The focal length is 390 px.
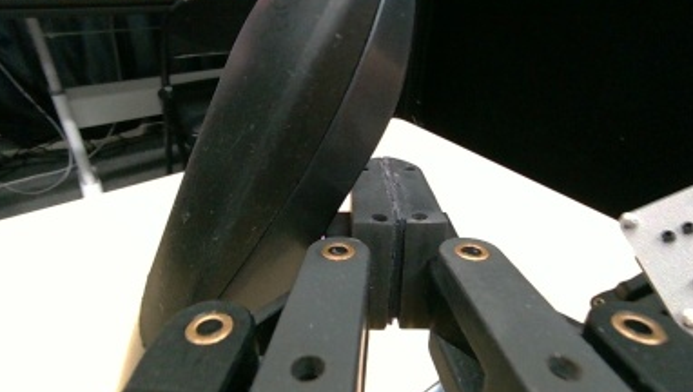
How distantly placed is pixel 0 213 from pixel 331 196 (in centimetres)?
181.8

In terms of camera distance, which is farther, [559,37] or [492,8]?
[492,8]

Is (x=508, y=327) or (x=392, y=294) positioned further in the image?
(x=392, y=294)

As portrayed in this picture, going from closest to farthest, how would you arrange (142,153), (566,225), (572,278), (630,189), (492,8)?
(572,278), (566,225), (630,189), (492,8), (142,153)

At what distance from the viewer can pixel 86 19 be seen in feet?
5.151

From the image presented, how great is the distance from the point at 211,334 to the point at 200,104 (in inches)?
47.73

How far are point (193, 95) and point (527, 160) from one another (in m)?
1.001

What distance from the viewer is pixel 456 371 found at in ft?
0.231

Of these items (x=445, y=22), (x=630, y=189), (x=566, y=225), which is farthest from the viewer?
(x=445, y=22)

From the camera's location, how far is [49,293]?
0.307 m

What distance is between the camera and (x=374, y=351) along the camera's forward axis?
27.6 centimetres

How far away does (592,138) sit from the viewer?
91.4 centimetres

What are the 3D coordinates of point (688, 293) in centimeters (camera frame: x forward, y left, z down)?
(13.3, -11.9, 3.4)

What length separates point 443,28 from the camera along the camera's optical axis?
49.19 inches

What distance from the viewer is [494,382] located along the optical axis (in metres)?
0.054

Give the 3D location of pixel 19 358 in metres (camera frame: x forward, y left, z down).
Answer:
(0.260, 0.213, 0.106)

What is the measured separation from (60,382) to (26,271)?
0.411ft

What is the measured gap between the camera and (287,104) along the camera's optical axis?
8.1 centimetres

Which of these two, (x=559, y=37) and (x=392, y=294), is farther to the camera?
(x=559, y=37)

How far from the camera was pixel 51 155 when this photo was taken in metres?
1.734

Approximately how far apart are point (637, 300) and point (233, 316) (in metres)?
0.223

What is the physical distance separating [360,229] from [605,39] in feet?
3.287

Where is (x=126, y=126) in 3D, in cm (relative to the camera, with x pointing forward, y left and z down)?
(190.4, 106.5, -33.8)
